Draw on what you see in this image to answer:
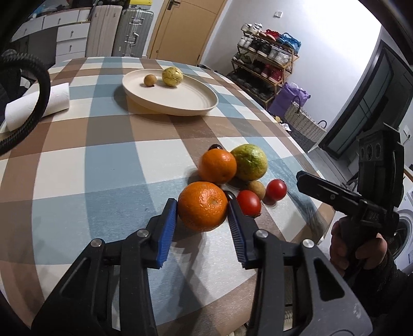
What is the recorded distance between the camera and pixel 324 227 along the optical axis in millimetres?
231

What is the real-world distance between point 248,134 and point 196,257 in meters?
0.285

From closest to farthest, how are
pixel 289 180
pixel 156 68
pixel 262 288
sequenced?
pixel 262 288
pixel 289 180
pixel 156 68

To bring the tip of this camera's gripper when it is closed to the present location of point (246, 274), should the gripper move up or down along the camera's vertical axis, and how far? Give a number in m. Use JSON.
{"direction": "down", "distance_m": 0.085}

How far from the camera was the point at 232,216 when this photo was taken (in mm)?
98

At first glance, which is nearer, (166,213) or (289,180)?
(166,213)

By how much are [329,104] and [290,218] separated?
187.9cm

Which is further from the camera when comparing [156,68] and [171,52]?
[171,52]

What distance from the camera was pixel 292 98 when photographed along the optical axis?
135.5 centimetres

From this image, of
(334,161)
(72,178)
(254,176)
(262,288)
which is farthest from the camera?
(334,161)

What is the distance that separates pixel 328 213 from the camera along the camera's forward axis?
0.887 ft

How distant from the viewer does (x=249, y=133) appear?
352mm

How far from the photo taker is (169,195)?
0.562 feet

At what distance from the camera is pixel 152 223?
8.5 centimetres

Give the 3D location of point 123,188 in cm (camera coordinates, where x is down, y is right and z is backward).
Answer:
(2.8, -8.6, -15.3)

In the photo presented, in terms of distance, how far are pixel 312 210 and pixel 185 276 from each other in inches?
10.86

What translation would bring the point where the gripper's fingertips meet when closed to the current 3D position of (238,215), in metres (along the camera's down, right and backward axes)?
(-0.001, 0.022, 0.037)

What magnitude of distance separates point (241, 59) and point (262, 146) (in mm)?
1986

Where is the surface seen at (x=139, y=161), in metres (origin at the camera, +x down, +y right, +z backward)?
(-0.001, -0.080, -0.186)

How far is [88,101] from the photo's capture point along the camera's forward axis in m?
0.224

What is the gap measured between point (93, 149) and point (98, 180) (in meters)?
0.050

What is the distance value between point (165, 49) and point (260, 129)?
2.605 meters

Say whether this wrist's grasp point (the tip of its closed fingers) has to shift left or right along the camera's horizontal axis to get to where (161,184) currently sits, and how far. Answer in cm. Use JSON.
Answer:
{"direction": "left", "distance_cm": 4.8}

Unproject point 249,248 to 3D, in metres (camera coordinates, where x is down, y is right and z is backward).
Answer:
(0.043, 0.023, -0.068)

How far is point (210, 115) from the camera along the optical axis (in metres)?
0.338

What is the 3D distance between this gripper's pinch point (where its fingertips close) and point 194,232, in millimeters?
43

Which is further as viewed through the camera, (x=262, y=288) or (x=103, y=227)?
(x=103, y=227)
